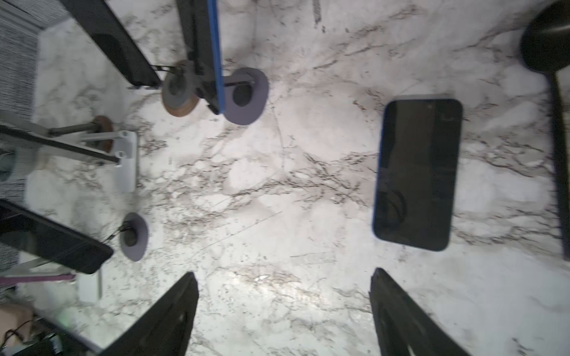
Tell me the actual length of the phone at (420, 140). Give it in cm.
approx. 14.6 cm
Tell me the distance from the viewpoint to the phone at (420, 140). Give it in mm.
approx. 211 mm
